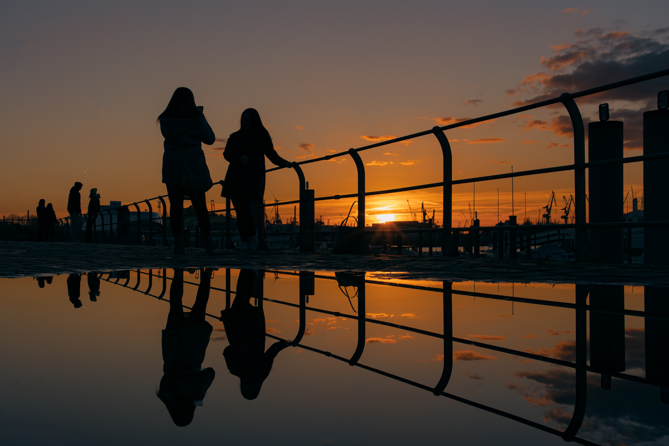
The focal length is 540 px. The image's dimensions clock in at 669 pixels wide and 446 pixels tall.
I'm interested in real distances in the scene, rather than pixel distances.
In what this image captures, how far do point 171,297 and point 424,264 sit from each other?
7.73 feet

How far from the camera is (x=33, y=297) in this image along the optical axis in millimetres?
2795

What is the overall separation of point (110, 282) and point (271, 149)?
350 centimetres

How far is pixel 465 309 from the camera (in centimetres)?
231

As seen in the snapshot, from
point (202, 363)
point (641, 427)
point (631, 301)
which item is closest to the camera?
point (641, 427)

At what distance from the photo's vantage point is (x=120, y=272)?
4363 mm

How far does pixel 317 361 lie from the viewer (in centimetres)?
146

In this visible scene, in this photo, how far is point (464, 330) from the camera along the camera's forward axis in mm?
1882

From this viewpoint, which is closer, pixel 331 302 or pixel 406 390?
pixel 406 390

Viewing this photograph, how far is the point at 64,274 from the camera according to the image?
413cm

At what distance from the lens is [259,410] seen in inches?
40.7

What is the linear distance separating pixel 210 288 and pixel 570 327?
2.05 meters

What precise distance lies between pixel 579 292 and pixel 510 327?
1074 mm

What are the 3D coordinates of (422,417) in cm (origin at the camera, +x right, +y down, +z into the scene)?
(16, 36, 101)

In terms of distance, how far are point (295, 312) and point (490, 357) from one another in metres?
1.03

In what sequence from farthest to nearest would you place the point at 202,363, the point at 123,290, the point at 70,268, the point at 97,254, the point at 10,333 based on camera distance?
the point at 97,254
the point at 70,268
the point at 123,290
the point at 10,333
the point at 202,363

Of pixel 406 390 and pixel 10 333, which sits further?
pixel 10 333

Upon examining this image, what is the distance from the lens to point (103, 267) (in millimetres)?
4779

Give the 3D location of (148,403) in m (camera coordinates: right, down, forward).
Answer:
(-0.37, 0.36, 1.07)

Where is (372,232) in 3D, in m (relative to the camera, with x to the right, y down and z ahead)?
(0.44, 0.11, 6.20)

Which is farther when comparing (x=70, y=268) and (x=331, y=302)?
(x=70, y=268)

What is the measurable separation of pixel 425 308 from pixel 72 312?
151 centimetres

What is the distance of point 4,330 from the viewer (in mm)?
1901
